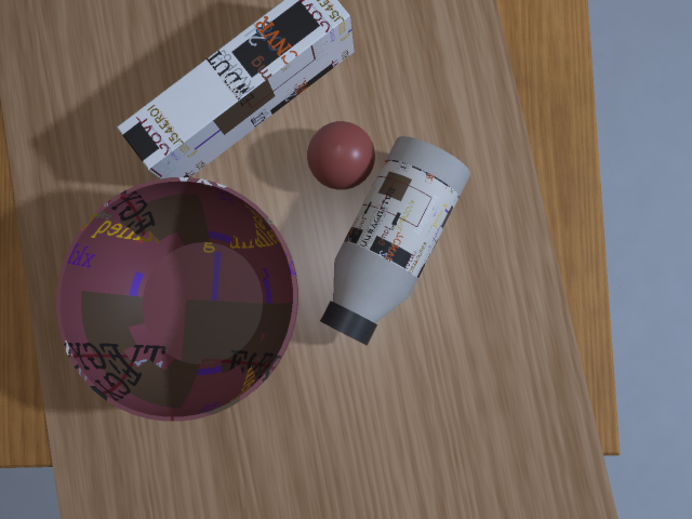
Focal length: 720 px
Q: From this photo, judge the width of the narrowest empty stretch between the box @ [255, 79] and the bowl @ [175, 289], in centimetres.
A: Roughly 0.9 cm
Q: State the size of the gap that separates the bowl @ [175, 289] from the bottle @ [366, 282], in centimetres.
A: Roughly 1.5 cm
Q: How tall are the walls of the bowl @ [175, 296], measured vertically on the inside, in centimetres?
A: Roughly 5.6 cm
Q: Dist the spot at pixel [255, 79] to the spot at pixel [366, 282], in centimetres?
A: Roughly 12.7 cm
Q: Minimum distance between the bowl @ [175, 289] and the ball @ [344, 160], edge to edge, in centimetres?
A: Roughly 4.1 cm
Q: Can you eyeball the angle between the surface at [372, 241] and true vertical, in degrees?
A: Roughly 72°
